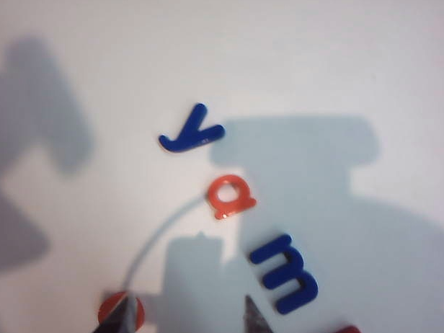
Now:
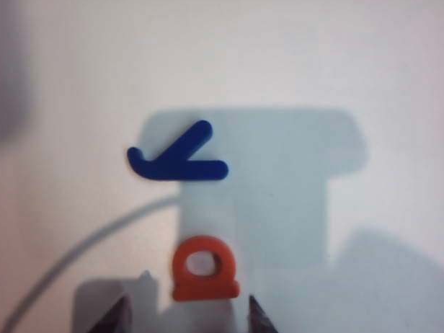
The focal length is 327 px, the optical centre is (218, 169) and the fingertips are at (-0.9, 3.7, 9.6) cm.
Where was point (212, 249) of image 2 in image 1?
[230, 182]
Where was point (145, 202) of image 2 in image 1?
[180, 168]
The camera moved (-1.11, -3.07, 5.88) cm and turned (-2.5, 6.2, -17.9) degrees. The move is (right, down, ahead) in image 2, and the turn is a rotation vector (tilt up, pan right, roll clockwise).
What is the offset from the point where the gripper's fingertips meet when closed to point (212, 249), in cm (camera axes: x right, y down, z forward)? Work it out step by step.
Match in image 1: (230, 182)
Lens distortion: small
With the camera's turn undone = (230, 182) rotated by (2.5, -6.2, 17.9) degrees = (193, 166)
Disparity in y = 166 - 249 = -83 px
Pixels from centre = 166 - 169 = -3 px
Depth = (focal length · move down - pixels from centre · move ahead) / disparity = (327 · (-3.07) - (-3) · 5.88) / (-83) = (-1003.89 - (-17.64)) / (-83) = -986.25 / (-83) = 11.9 cm
Right of the camera = (x - centre x) · depth / focal length = (212 - 218) · 11.9 / 327 = -0.2 cm
Down from the camera = (y - centre y) · depth / focal length = (249 - 169) · 11.9 / 327 = 2.9 cm
Offset = (right, down, depth) - fingertips = (-0.2, 2.9, 11.9) - (-0.9, 3.7, 9.6) = (0.7, -0.8, 2.3) cm
Between the fingers? no
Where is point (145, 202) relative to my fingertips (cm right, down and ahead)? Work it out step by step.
Match in image 1: (180, 168)
Lens distortion: small
With the camera's turn undone = (180, 168) rotated by (2.5, -6.2, 17.9) degrees = (148, 136)
Disparity in y = 136 - 202 = -66 px
Pixels from centre = 136 - 169 = -33 px
Depth = (focal length · move down - pixels from centre · move ahead) / disparity = (327 · (-3.07) - (-33) · 5.88) / (-66) = (-1003.89 - (-194.04)) / (-66) = -809.85 / (-66) = 12.3 cm
Right of the camera = (x - centre x) · depth / focal length = (145 - 218) · 12.3 / 327 = -2.7 cm
Down from the camera = (y - centre y) · depth / focal length = (202 - 169) · 12.3 / 327 = 1.2 cm
Offset = (right, down, depth) - fingertips = (-2.7, 1.2, 12.3) - (-0.9, 3.7, 9.6) = (-1.8, -2.5, 2.7) cm
Between the fingers? no
